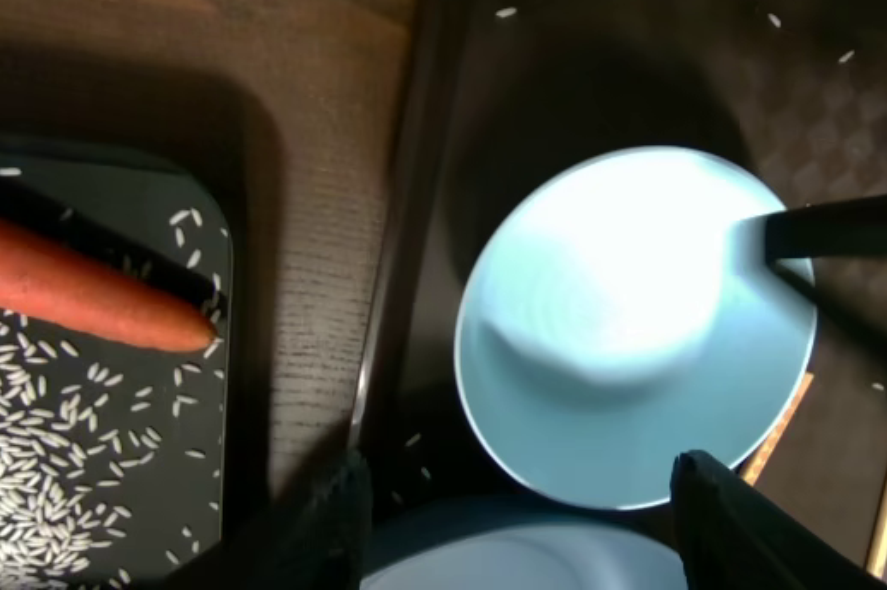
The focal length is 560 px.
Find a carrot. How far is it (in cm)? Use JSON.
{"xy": [35, 279], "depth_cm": 16.2}
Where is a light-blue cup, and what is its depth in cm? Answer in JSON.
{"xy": [636, 334], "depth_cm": 22.4}
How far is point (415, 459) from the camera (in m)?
0.220
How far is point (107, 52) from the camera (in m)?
0.170
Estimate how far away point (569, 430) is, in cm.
20.9
